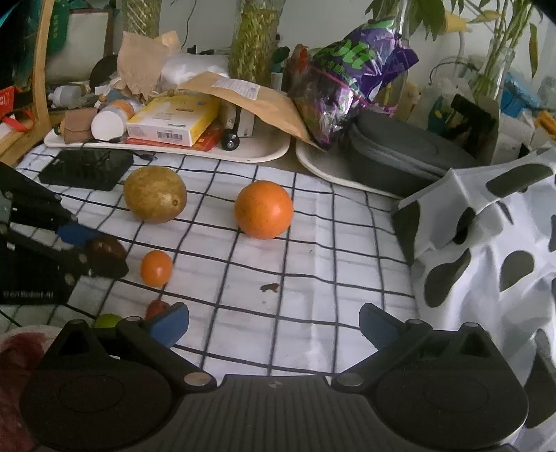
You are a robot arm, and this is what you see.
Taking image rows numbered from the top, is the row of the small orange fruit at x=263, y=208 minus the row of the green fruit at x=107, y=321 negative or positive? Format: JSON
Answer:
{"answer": "negative"}
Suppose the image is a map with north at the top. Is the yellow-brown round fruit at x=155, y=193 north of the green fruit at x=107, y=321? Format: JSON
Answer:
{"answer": "yes"}
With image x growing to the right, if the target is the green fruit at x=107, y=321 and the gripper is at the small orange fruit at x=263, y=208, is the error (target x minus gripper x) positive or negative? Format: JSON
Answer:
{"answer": "negative"}
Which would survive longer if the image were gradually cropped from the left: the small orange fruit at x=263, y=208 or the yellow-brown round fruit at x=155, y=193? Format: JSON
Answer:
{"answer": "the small orange fruit"}
